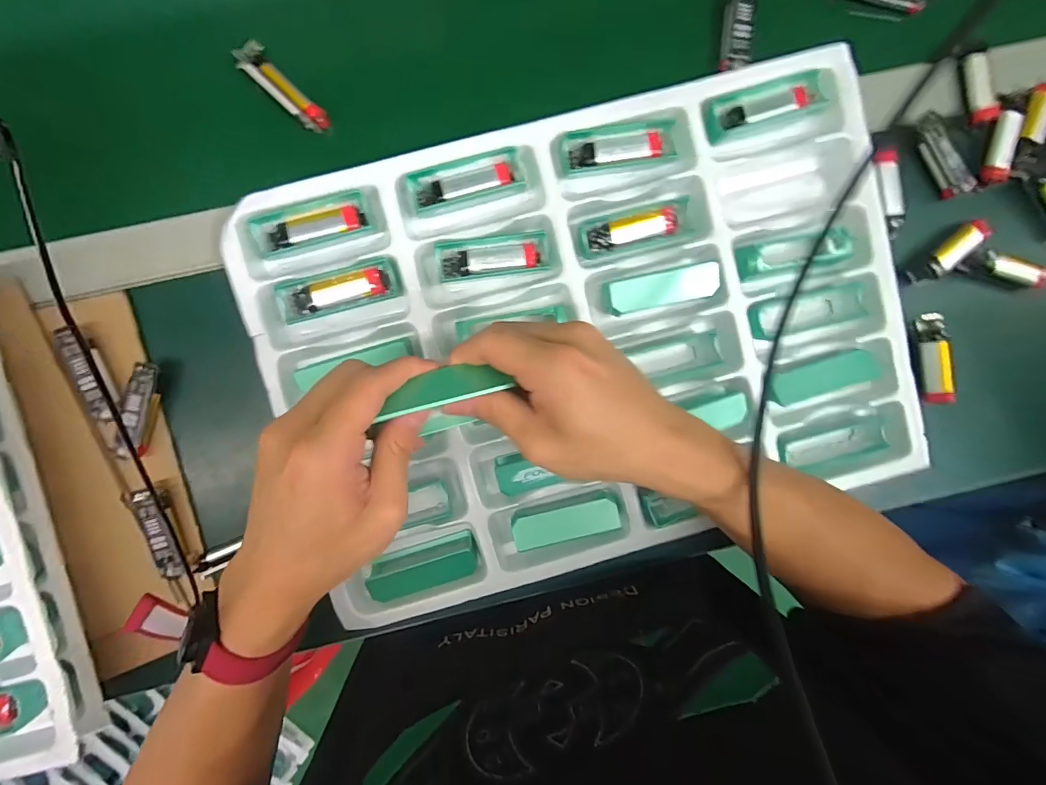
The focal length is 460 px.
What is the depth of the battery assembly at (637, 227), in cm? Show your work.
Edge pixels: (586, 241), (677, 219)
True span ≈ 6.9 cm
Apparent span = √((677 - 586)² + (241 - 219)²) = 94 px
Distance from the camera = focal length · true span / apparent span = 460 · 6.9 / 94 = 33.8 cm
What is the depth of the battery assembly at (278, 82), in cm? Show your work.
Edge pixels: (240, 47), (323, 132)
True span ≈ 8.4 cm
Apparent span = √((323 - 240)² + (132 - 47)²) = 119 px
Distance from the camera = focal length · true span / apparent span = 460 · 8.4 / 119 = 32.5 cm
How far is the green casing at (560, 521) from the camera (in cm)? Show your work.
Edge pixels: (512, 536), (620, 508)
True span ≈ 8.3 cm
Apparent span = √((620 - 512)² + (536 - 508)²) = 112 px
Distance from the camera = focal length · true span / apparent span = 460 · 8.3 / 112 = 34.1 cm
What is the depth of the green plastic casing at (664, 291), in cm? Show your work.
Edge pixels: (607, 300), (720, 277)
True span ≈ 8.3 cm
Apparent span = √((720 - 607)² + (300 - 277)²) = 115 px
Distance from the camera = focal length · true span / apparent span = 460 · 8.3 / 115 = 33.2 cm
